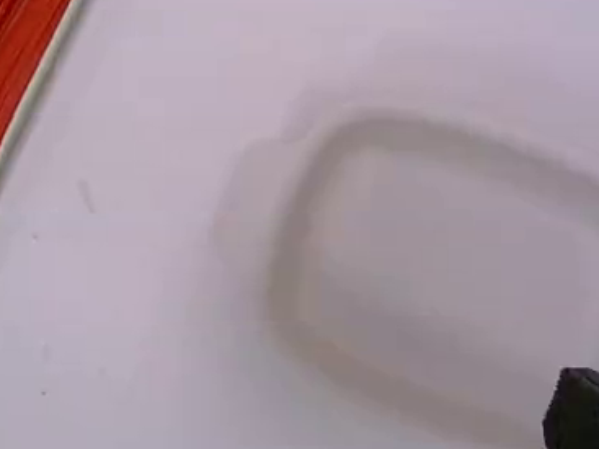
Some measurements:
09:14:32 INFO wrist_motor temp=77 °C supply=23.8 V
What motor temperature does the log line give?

The log gives a wrist motor temperature of 77 °C.

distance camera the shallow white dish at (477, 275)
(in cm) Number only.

33.3

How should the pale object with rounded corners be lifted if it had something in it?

Hold its edge, keep it level

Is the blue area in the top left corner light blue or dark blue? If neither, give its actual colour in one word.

Red

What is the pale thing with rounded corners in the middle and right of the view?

A shallow white tray or dish

